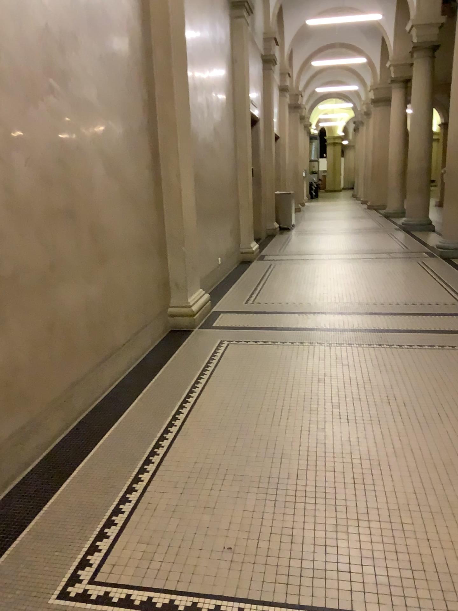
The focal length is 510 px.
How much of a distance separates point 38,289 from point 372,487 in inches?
76.1

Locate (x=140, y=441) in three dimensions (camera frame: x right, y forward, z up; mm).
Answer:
(-491, 2850, -802)

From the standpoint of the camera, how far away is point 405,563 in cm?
188

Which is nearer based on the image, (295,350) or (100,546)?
(100,546)

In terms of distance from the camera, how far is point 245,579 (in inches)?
72.4

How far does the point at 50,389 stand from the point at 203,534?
1236mm

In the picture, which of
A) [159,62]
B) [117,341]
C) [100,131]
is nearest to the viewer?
[100,131]

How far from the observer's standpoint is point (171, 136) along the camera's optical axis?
15.4ft

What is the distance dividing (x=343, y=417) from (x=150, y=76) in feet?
10.9

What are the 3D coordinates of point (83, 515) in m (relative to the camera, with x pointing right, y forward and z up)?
(-0.63, 2.21, -0.94)

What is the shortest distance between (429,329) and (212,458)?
2761 millimetres

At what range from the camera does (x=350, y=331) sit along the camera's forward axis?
4.61 metres

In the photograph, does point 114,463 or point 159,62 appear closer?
point 114,463

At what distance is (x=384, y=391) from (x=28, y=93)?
9.04 ft

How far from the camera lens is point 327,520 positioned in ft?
6.98

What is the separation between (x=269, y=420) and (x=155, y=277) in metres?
2.11

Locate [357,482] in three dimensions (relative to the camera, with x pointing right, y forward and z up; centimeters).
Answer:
(61, 238, -86)

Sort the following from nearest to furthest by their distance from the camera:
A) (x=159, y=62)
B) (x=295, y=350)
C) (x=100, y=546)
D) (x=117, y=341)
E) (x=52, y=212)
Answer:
(x=100, y=546) < (x=52, y=212) < (x=117, y=341) < (x=295, y=350) < (x=159, y=62)

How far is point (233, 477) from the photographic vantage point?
2467mm

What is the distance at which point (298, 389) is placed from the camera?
3.48 metres

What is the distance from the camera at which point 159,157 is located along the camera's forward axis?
466 centimetres

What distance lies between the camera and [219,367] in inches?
155

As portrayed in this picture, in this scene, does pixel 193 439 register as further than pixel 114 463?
Yes
